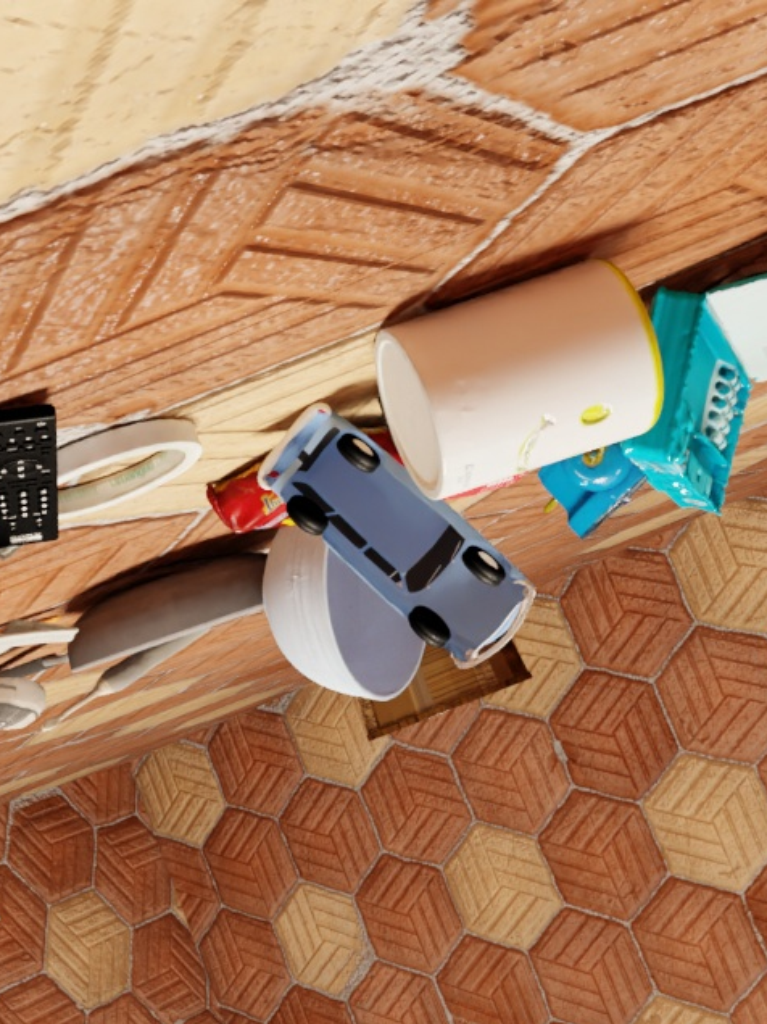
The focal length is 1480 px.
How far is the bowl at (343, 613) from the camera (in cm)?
100.1
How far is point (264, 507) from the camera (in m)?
0.842
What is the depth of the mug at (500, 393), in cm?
66.3
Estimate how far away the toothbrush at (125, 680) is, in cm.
117.6
